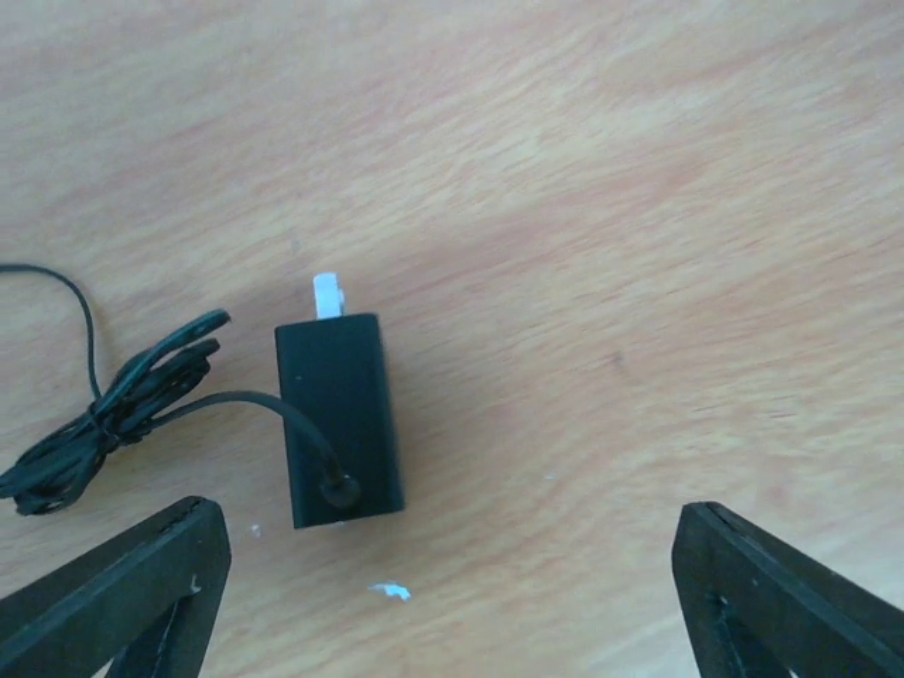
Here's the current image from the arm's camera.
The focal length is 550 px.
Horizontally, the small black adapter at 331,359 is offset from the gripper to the left.
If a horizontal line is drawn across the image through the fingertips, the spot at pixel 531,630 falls below it.
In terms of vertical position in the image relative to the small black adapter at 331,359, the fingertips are further down.
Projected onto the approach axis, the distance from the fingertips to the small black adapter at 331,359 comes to 4.5 cm.
